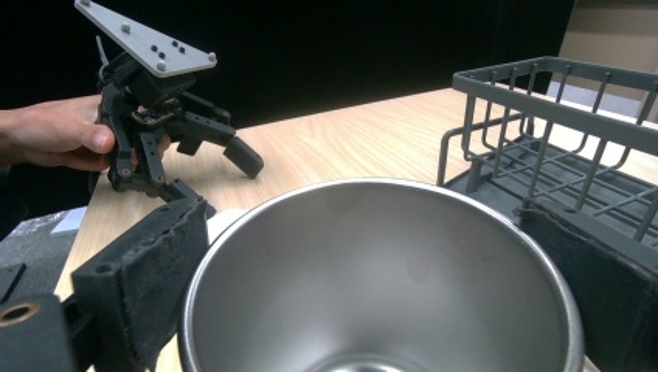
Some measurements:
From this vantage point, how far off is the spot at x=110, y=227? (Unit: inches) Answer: 11.0 inches from the camera.
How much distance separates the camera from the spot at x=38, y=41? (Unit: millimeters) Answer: Its depth is about 656 millimeters.
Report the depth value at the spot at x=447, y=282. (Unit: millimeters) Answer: 100 millimeters from the camera.
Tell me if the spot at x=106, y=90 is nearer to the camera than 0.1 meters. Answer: No
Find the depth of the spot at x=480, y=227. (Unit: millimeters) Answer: About 91 millimeters from the camera.
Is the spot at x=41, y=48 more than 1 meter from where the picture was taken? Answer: No
